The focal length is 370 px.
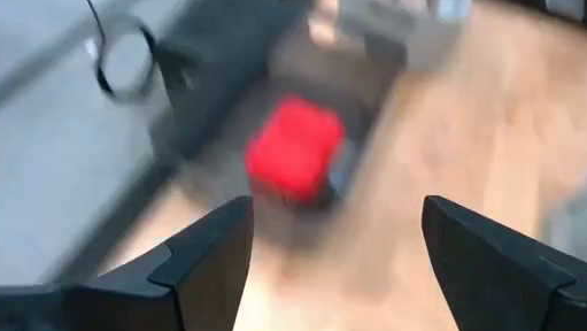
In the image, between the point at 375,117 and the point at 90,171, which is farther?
the point at 90,171

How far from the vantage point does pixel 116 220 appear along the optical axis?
0.275 m

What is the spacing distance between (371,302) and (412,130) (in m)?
0.179

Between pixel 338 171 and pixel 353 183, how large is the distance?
0.175 feet

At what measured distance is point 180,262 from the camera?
0.218ft

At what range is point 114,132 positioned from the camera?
133.5 centimetres

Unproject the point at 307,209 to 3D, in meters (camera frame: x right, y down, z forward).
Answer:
(0.009, 0.028, 0.239)

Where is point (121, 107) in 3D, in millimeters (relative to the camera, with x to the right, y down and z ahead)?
(-645, -218, 1398)

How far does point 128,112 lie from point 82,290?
1487mm

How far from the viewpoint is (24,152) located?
1.259m

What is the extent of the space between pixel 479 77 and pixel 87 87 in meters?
1.443

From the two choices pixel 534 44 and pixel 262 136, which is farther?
pixel 534 44

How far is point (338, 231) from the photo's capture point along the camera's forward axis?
30.6 cm

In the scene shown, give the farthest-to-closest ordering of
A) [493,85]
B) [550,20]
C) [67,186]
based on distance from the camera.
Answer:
1. [67,186]
2. [550,20]
3. [493,85]

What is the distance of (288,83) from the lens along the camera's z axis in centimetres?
39.1

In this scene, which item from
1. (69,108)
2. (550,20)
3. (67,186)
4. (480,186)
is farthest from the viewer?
(69,108)

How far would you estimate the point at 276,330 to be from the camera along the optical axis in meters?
0.261

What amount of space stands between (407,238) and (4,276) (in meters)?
1.184

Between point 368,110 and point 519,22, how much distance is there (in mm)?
303

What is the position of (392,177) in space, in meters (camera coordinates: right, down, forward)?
(0.091, 0.011, 0.340)

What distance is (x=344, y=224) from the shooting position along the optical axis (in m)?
0.310

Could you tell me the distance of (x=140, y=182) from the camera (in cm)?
29.3

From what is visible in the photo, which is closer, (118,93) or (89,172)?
(89,172)
